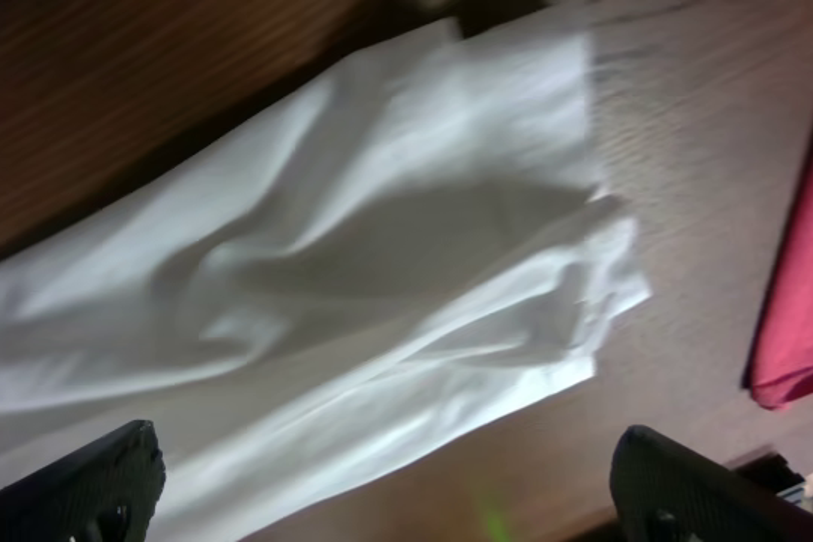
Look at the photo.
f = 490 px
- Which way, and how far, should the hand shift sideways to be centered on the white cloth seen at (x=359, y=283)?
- Left: 0.009 metres.
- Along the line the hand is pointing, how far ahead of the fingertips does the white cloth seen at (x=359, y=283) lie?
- 0.068 metres.
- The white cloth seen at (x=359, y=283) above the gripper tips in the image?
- Yes.
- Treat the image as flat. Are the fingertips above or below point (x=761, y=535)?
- Above.
